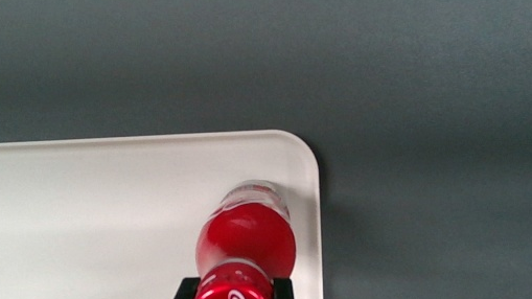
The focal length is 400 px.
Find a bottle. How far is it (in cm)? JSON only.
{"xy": [246, 246], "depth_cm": 17.4}
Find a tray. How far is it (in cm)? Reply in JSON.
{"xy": [53, 239], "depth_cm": 33.7}
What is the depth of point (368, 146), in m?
0.311
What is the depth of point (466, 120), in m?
0.304
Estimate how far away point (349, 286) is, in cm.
30.9
